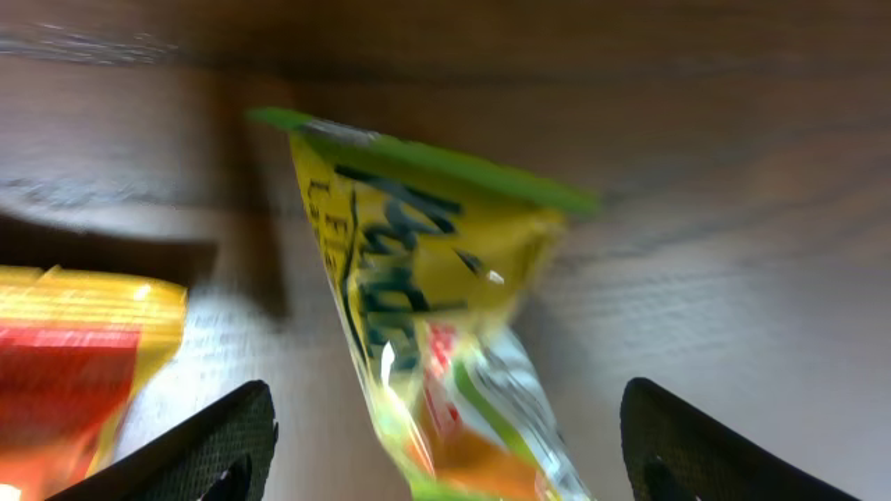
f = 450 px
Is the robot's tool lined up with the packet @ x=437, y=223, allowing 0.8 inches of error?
No.

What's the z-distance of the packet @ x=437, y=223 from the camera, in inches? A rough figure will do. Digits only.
3

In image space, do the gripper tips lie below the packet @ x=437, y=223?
Yes.

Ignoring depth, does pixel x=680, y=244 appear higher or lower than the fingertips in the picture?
Higher.

